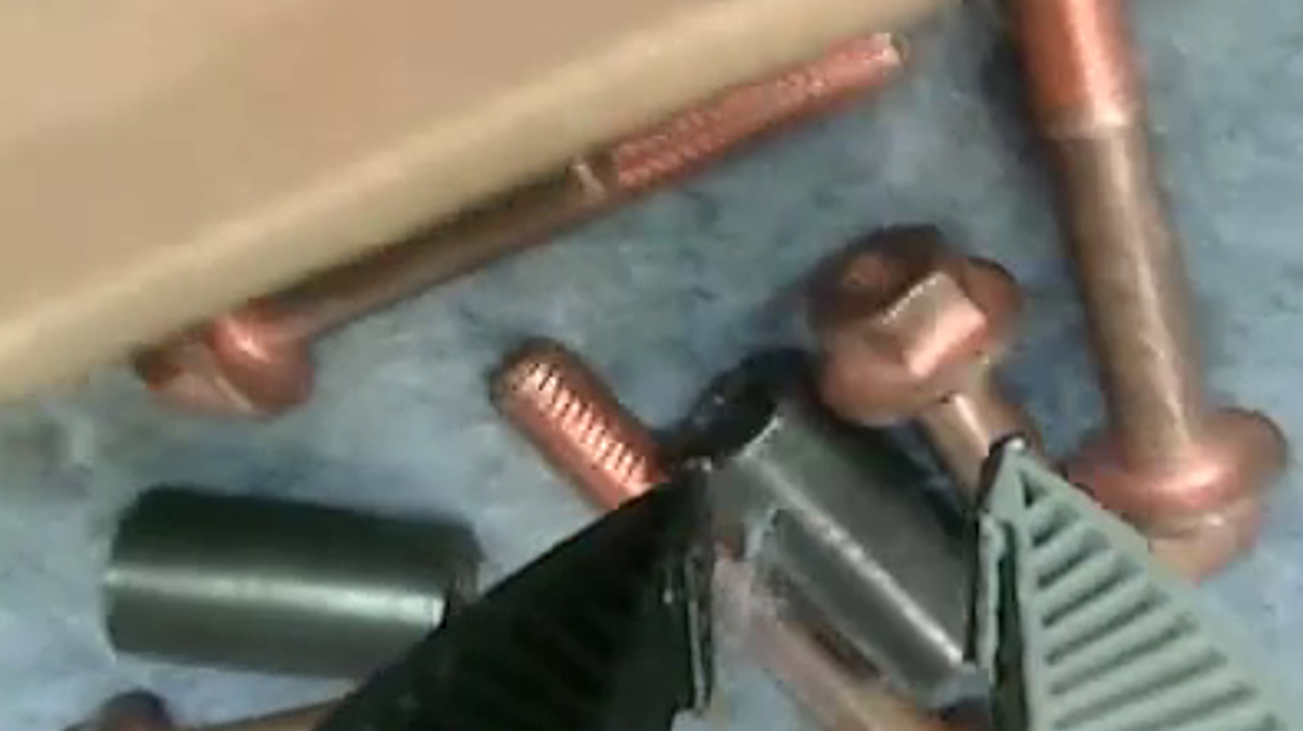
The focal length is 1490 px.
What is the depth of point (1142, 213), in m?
0.132
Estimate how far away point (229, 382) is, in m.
0.138
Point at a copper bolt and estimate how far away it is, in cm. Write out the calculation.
Pixel: (243, 362)
Endpoints: (170, 399), (890, 80)
Size in the image = √((890 − 170)² + (399 − 80)²) = 788 px
Real size ≈ 7.2 cm
Depth = focal length × real size ÷ size in the image = 1490 × 7.2 ÷ 788 = 13.6 cm
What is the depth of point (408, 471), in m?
0.159
